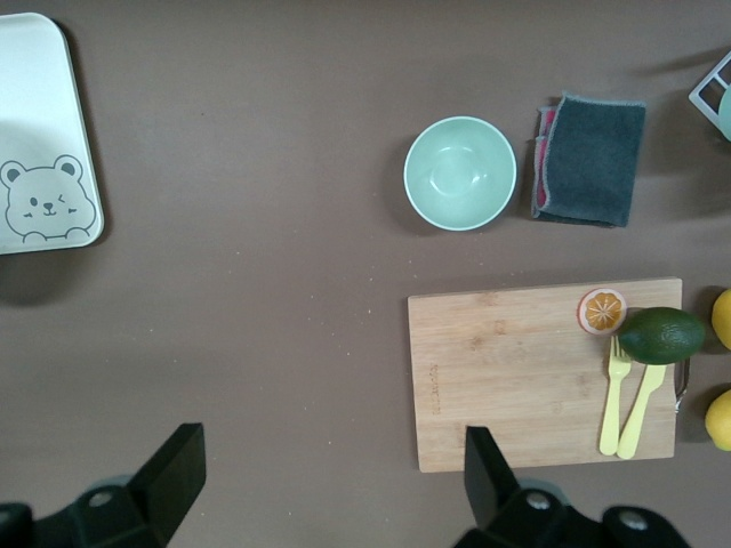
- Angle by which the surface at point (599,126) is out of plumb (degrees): 85
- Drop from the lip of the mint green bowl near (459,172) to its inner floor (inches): 1.6
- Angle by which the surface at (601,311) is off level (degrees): 1
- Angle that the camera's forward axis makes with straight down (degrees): 10
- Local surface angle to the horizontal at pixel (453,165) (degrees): 11
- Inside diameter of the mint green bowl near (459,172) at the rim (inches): 4.3
